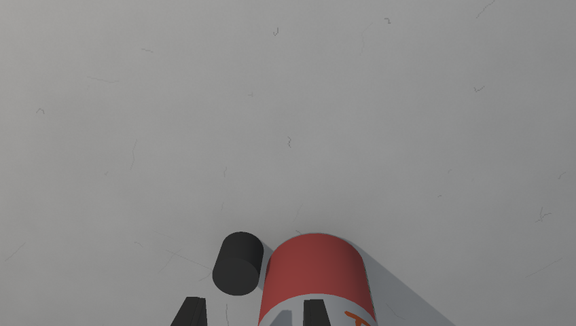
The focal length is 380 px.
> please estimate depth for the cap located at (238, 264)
approximately 18.1cm
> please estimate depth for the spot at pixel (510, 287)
approximately 20.7cm
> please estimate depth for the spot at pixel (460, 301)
approximately 21.2cm
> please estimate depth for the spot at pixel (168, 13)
approximately 16.0cm
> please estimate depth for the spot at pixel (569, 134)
approximately 17.3cm
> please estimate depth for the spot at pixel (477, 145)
approximately 17.7cm
